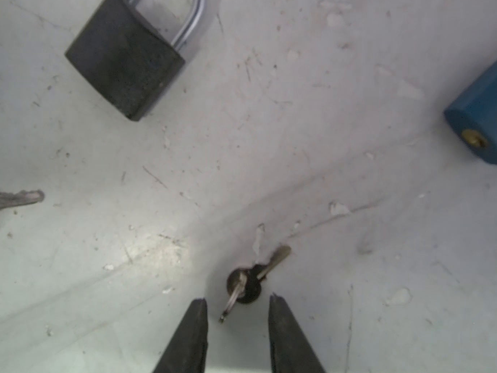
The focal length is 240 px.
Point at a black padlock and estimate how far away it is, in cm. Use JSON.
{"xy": [120, 54], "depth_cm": 8.2}
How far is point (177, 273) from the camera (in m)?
0.102
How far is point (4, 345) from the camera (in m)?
0.112
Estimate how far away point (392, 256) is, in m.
0.094
